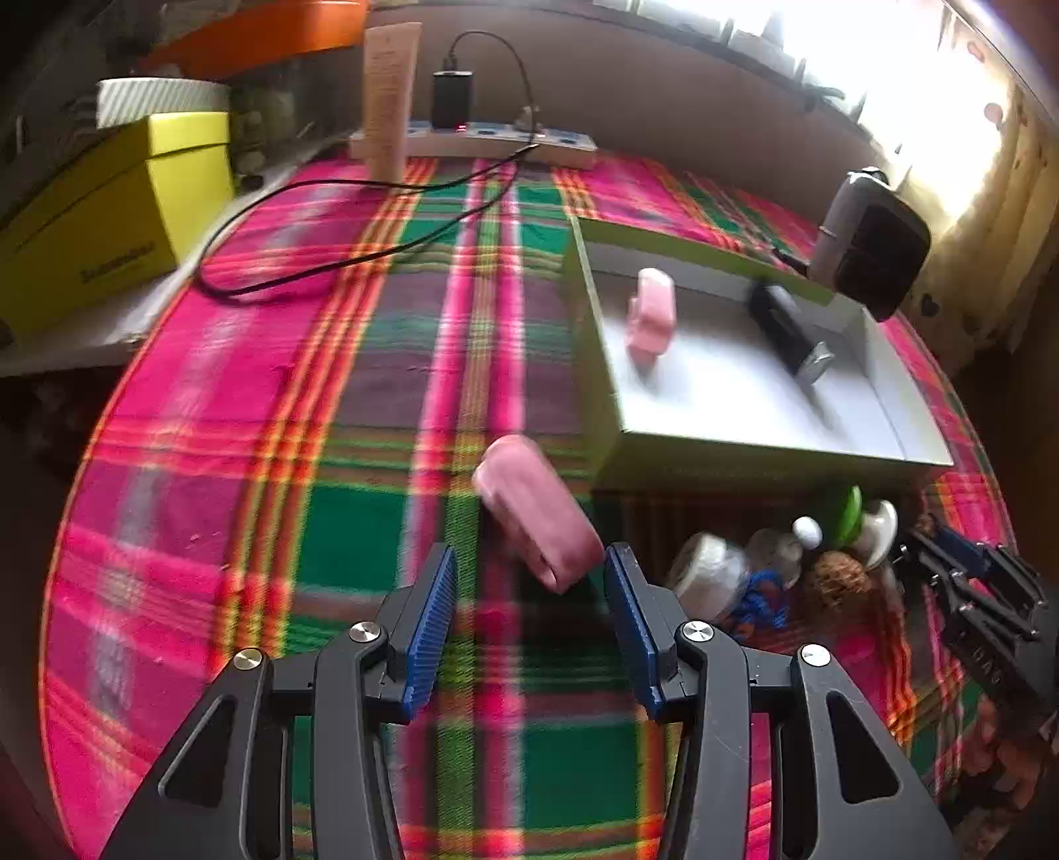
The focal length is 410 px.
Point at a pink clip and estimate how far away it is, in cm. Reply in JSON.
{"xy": [520, 488], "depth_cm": 11.8}
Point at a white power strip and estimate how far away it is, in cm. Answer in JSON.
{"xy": [494, 141], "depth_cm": 31.7}
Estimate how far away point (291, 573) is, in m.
0.115
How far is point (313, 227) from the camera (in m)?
0.224
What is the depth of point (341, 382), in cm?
15.9
